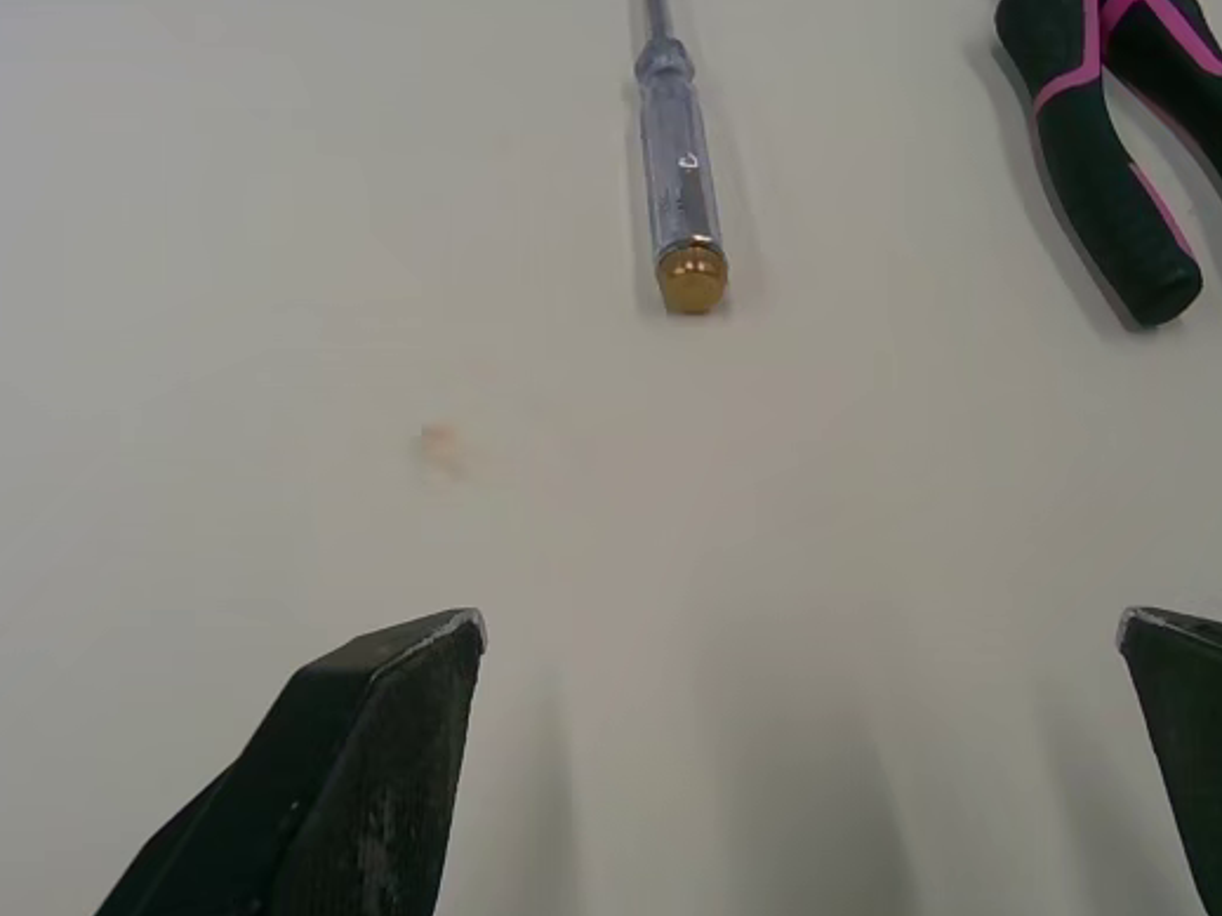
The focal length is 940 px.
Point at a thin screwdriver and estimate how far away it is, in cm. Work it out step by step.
Location: (674, 151)
Endpoints: (641, 154), (706, 144)
Size in the image = √((706 - 641)² + (154 - 144)²) = 66 px
Actual size ≈ 1.4 cm
Distance from the camera = focal length · actual size / size in the image = 940 · 1.4 / 66 = 19.9 cm
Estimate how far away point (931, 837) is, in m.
0.14
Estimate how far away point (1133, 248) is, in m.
0.18
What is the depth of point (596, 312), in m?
0.18
